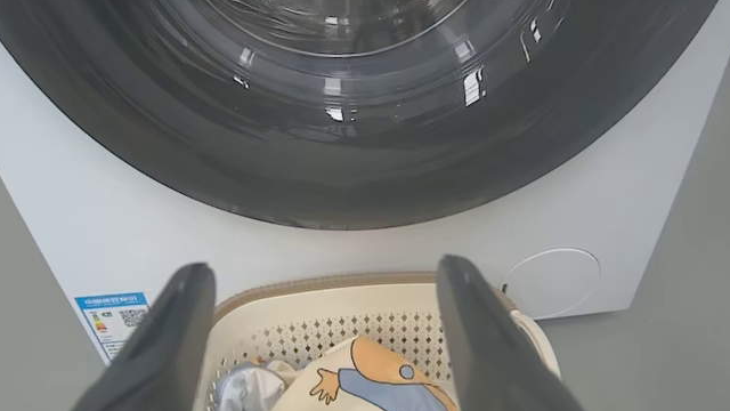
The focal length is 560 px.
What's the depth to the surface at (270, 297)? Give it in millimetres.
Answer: 506 millimetres
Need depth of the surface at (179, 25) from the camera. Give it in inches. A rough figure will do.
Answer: 14 inches
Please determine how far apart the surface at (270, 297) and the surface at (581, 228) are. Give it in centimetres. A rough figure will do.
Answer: 29 centimetres
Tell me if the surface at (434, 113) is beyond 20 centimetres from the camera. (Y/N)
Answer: Y
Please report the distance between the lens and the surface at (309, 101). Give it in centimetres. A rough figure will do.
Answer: 41 centimetres
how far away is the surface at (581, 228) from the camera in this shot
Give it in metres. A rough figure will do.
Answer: 0.53 metres
